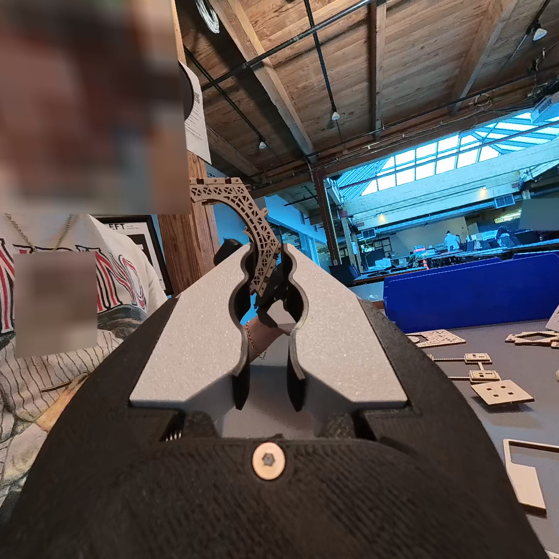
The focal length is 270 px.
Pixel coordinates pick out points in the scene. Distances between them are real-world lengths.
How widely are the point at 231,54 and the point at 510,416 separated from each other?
3808mm

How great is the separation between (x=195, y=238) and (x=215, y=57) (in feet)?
9.859

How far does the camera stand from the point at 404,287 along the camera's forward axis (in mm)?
521

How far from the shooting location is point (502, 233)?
4.894 m

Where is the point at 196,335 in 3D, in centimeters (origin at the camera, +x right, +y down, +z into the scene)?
(-2.4, 1.6, 7.9)

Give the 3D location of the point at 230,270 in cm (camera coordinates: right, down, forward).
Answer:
(-2.0, -0.4, 10.7)

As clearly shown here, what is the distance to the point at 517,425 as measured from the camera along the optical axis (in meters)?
0.217

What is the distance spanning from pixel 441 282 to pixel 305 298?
0.491 metres

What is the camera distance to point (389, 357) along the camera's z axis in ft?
0.249

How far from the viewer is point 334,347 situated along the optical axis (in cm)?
7.8

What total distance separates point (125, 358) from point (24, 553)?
0.037 metres

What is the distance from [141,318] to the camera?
38.4 cm

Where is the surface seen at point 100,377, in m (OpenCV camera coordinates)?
(-0.045, 0.024, 0.067)

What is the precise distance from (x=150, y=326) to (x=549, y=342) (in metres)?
0.463

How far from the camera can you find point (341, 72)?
3.580 m

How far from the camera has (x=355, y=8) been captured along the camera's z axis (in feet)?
7.256

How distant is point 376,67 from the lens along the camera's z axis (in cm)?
322.6

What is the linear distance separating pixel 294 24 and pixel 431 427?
12.458 feet
